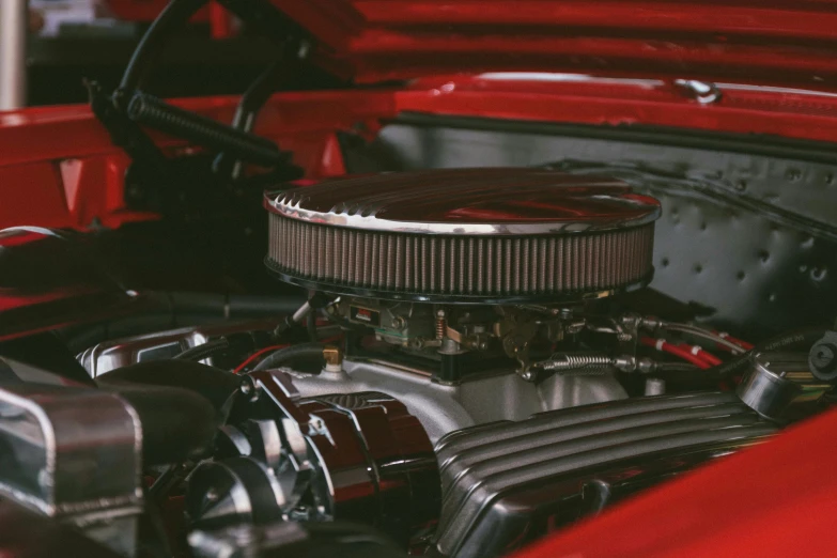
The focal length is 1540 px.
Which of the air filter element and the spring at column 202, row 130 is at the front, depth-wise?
air filter element
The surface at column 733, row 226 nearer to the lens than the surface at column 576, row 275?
no
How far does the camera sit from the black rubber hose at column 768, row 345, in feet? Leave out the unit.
4.8
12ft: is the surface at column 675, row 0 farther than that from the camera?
no
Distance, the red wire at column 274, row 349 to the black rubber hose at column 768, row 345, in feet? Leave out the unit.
1.6
